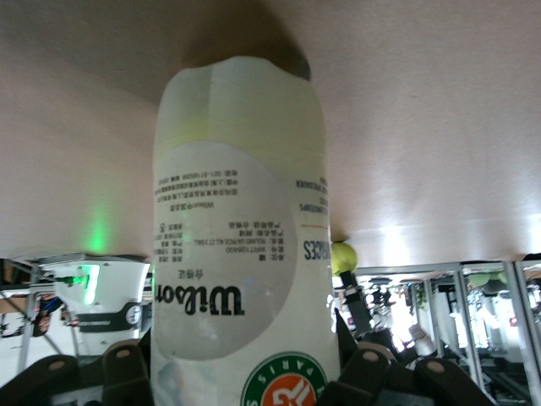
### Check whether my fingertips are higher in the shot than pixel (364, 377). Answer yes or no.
Yes.

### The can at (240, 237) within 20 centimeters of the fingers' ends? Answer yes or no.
Yes.

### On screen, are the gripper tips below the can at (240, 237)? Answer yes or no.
Yes.

